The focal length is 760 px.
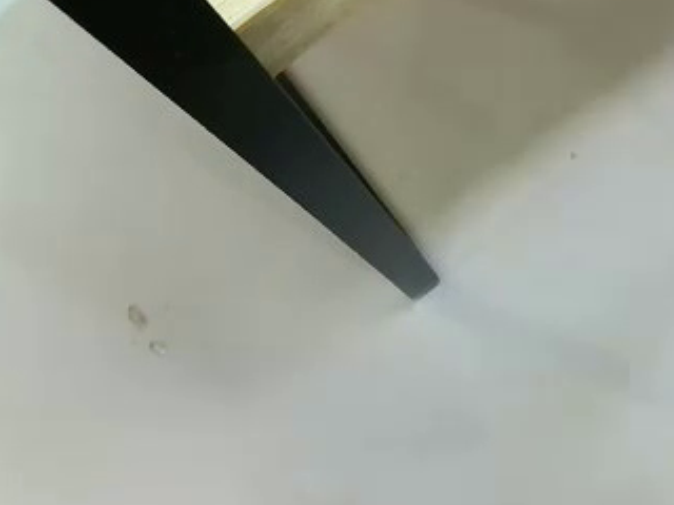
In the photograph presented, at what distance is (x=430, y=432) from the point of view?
0.234 m

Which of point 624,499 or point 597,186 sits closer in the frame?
point 624,499

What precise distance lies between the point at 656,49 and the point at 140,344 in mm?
208

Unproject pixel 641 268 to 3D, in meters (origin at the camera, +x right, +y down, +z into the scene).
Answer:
(0.096, 0.004, 0.229)

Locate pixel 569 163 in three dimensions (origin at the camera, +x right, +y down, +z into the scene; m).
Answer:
(0.075, -0.031, 0.242)

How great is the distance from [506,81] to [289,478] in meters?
0.152

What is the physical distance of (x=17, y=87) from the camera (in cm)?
30.7

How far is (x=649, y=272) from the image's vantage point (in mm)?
228

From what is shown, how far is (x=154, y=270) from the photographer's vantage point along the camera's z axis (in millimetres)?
270

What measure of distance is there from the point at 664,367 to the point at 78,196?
0.721 ft

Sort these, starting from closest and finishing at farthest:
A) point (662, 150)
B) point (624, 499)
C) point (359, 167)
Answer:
point (624, 499), point (662, 150), point (359, 167)

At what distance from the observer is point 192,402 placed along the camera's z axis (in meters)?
0.256

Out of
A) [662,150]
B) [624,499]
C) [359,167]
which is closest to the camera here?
[624,499]

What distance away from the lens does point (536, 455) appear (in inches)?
8.84

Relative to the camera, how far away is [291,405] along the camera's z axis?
247 millimetres

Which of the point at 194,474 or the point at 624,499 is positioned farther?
the point at 194,474

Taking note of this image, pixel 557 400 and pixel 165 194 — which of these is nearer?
pixel 557 400

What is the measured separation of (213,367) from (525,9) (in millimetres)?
166

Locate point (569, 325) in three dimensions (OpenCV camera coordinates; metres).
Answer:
(0.073, 0.022, 0.231)

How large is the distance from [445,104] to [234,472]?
0.471 feet

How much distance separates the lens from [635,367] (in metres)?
0.223

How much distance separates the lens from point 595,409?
22.3cm

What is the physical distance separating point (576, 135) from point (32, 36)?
0.231 meters
